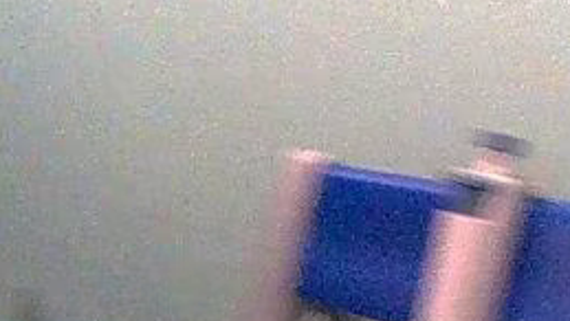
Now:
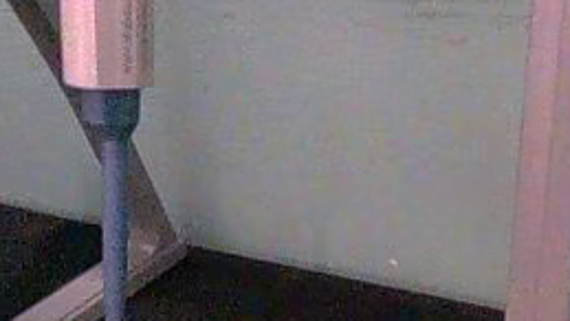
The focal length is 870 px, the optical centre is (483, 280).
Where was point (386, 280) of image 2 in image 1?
out of view
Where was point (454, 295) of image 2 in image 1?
out of view
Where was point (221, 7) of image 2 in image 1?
out of view
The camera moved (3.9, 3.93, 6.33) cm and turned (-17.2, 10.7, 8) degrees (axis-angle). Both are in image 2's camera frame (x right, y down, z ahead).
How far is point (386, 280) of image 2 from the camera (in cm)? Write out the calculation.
Match in image 1: out of view, so can't triangulate
Estimated depth ~ 49.3 cm
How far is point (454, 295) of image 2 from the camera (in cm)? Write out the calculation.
Match in image 1: out of view, so can't triangulate
Estimated depth ~ 48.0 cm
